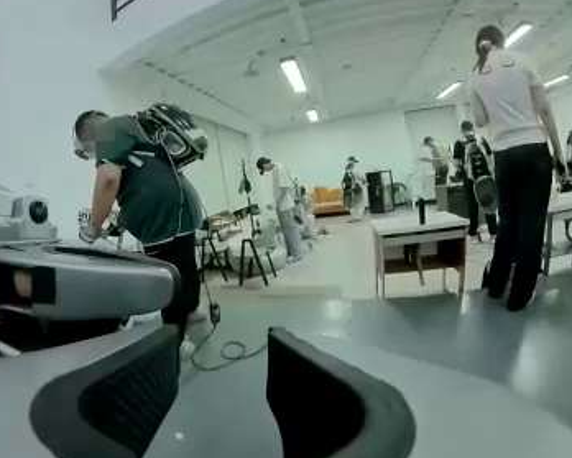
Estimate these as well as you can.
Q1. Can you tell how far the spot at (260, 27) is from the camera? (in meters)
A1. 2.21

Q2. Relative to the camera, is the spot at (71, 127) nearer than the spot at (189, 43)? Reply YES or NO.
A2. YES

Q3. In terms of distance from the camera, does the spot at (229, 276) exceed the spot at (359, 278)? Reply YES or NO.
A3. YES

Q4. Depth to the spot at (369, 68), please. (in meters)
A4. 3.78

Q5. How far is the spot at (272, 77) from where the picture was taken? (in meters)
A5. 3.66

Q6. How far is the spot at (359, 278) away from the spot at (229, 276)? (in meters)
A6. 1.64

